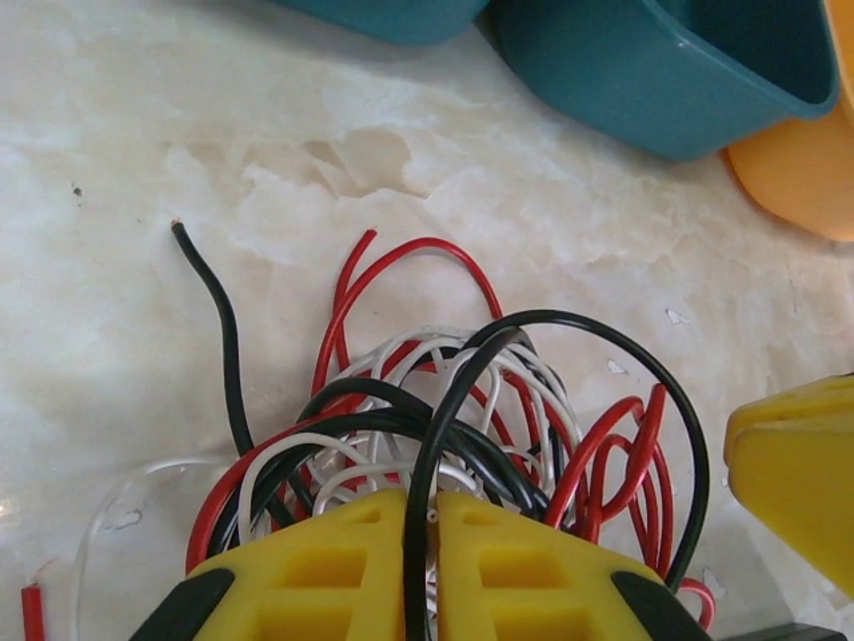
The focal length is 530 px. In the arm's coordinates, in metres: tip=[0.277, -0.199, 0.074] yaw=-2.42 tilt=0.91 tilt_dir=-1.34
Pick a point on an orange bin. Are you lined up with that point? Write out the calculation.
Orange bin: pixel (795, 166)
Going straight down, the gripper lands at: (307, 508)
Gap right in the picture ≈ 0.235 m
Gap up in the picture ≈ 0.167 m
Picture right, in the arm's axes = (cos(yaw), sin(yaw)) = (cos(-2.42), sin(-2.42)) = (-0.751, -0.661)
Picture up, in the arm's axes = (-sin(yaw), cos(yaw)) = (0.661, -0.751)
Move = gap right × picture right + gap up × picture up = 0.235 × (-0.751, -0.661) + 0.167 × (0.661, -0.751) = (-0.066, -0.281) m
Goal = tip + move = (0.277, -0.199) + (-0.066, -0.281) = (0.211, -0.480) m
Distance to move = √((-0.066)² + (-0.281)²) = 0.289 m
Lined up (within 0.02 m)? 0.289 ≥ 0.02, so no
